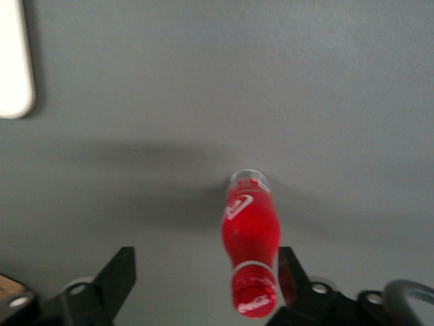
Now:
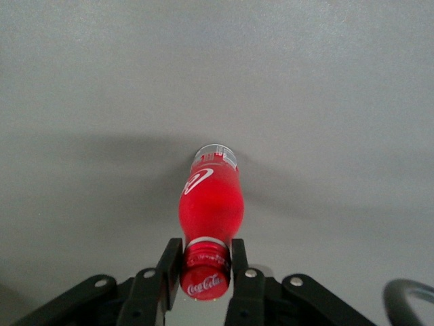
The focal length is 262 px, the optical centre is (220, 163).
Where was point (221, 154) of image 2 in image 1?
[256, 180]
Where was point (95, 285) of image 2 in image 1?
on the gripper
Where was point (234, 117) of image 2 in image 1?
[266, 145]
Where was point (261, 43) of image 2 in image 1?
[293, 79]
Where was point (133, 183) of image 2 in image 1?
[169, 203]
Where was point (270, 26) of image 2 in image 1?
[301, 64]
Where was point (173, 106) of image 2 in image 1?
[209, 134]
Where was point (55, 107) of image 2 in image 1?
[101, 134]
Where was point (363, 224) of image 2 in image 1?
[385, 246]
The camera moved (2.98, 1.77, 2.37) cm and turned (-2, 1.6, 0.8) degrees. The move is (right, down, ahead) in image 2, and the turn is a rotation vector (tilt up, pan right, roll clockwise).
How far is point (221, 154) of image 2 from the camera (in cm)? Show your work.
Match in image 1: (256, 180)
Lens distortion: small
Without the rotation = (256, 180) rotated by (2, -1.6, -0.8) degrees = (249, 170)
Shift in x = 249 - 221 = 28 px
Pixels from centre = 249 - 220 = 29 px
Depth = (focal length * move right - pixels from centre * move ahead) / shift = (262 * 2.98 - 29 * 2.37) / 28 = (780.76 - 68.73) / 28 = 712.03 / 28 = 25.4 cm
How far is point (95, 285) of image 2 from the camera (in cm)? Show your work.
Match in image 1: it moves with the camera, so can't triangulate
Depth by eye ≈ 10.1 cm
